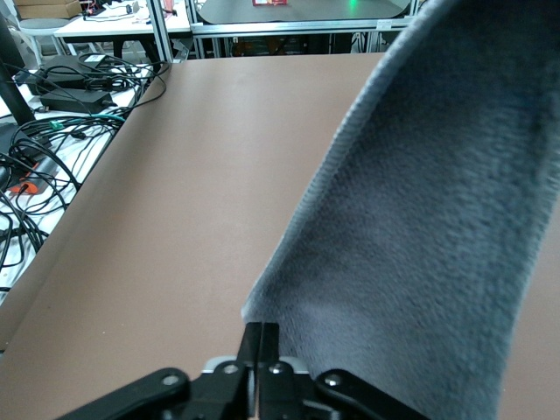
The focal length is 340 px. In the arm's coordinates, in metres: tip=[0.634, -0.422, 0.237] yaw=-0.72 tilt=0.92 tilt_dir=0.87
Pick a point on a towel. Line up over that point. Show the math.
Towel: pixel (394, 282)
Where the gripper would land: below the picture
Offset right in the picture ≈ 0.064 m
Offset up in the picture ≈ 0.016 m
Picture right, in the arm's axes = (cos(yaw), sin(yaw)) = (cos(-0.72), sin(-0.72)) = (0.752, -0.659)
Picture up, in the arm's axes = (-sin(yaw), cos(yaw)) = (0.659, 0.752)
Move = offset right × picture right + offset up × picture up = 0.064 × (0.752, -0.659) + 0.016 × (0.659, 0.752) = (0.059, -0.030) m
Target = tip + move = (0.634, -0.422) + (0.059, -0.030) = (0.693, -0.452) m
Length of the move = √(0.059² + (-0.030)²) = 0.066 m
Lined up before the move (within 0.02 m)? 0.066 ≥ 0.02, so no
